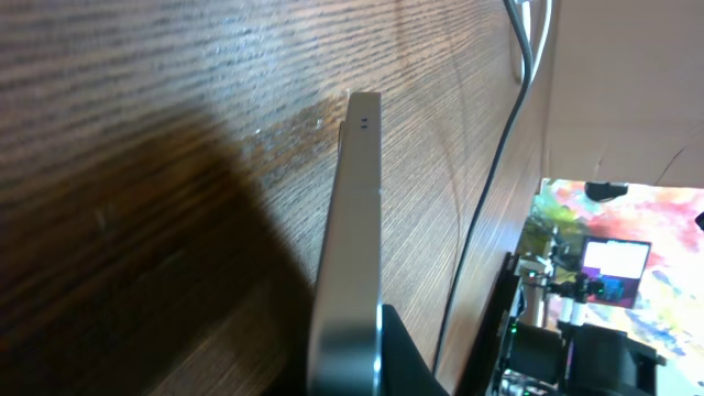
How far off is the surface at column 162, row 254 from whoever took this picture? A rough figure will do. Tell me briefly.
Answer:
The distance between the lens and the surface at column 162, row 254 is 8 cm.
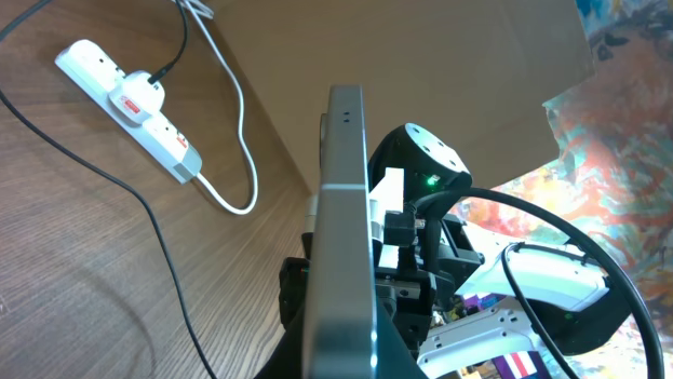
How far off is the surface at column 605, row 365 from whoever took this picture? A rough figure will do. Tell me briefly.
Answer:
The distance between the lens and the surface at column 605, row 365 is 243 cm.
